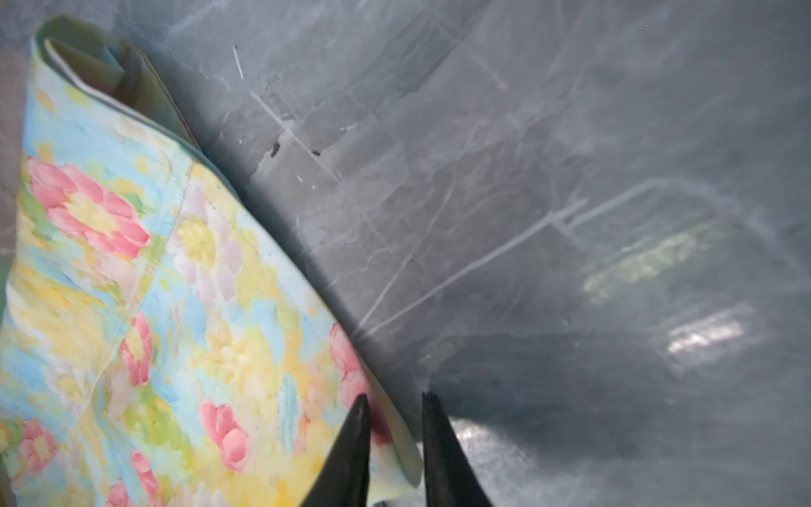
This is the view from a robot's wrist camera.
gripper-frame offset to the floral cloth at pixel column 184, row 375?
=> 4.2 inches to the left, 1.1 inches down, 1.4 inches forward.
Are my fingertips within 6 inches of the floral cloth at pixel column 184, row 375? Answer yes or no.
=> Yes.
